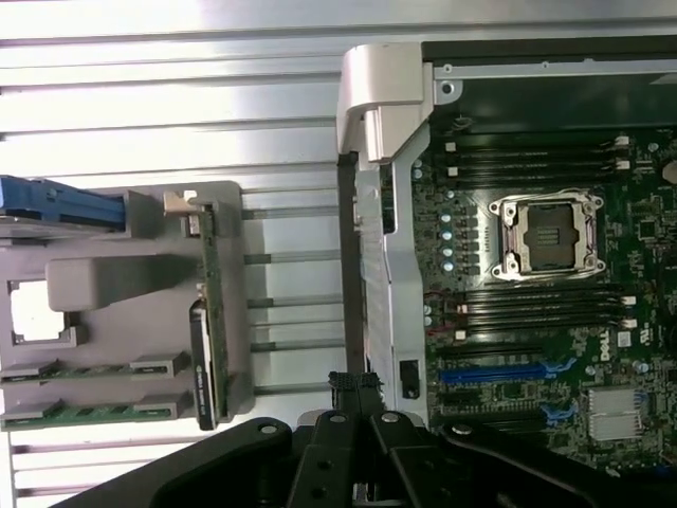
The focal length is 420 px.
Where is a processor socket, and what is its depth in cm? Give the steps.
Position in the image: (548, 230)
Edge pixels: (502, 236), (595, 233)
Span in the image = sqrt((595 - 502)^2 + (236 - 233)^2) = 93 px
Real span: about 8.3 cm
Depth = focal length * real span / span in the image = 420 * 8.3 / 93 = 37.5 cm
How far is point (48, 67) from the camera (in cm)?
36.5
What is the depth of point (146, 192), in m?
0.36
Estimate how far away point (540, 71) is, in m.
0.21
